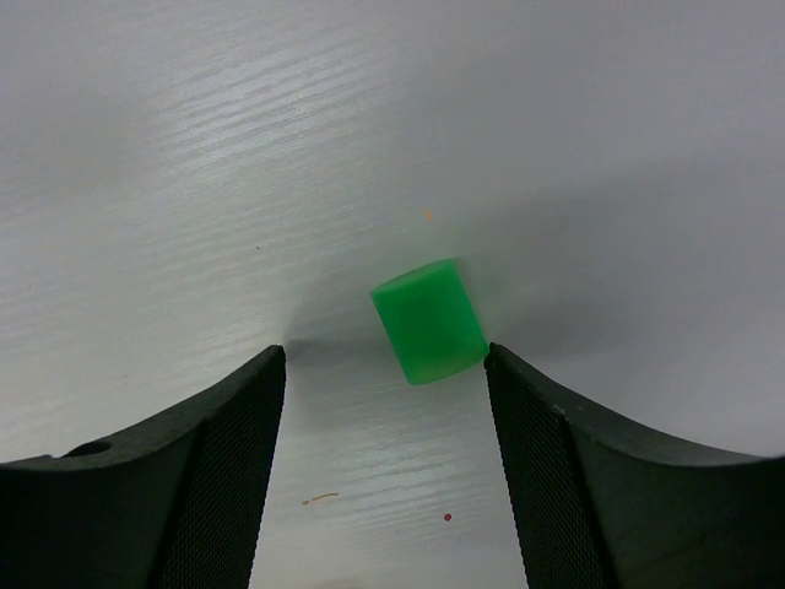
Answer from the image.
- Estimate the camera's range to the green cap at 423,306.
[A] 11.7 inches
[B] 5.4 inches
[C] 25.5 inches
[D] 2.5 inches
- B
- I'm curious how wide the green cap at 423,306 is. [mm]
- 26 millimeters
